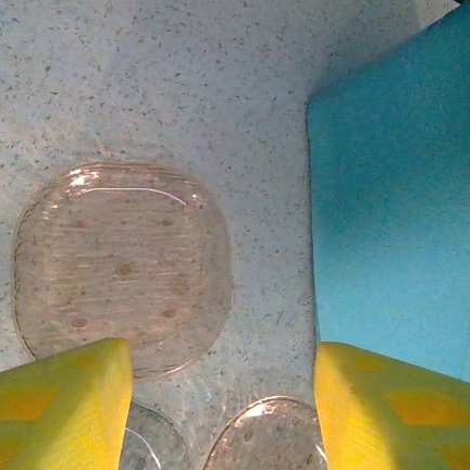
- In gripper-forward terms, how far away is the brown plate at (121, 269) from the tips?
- Something like 17.3 cm.
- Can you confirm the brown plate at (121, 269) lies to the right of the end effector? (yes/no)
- no
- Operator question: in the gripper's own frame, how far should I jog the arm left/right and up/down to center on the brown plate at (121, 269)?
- The gripper should go 7.0 cm to the left and 9.8 cm down.
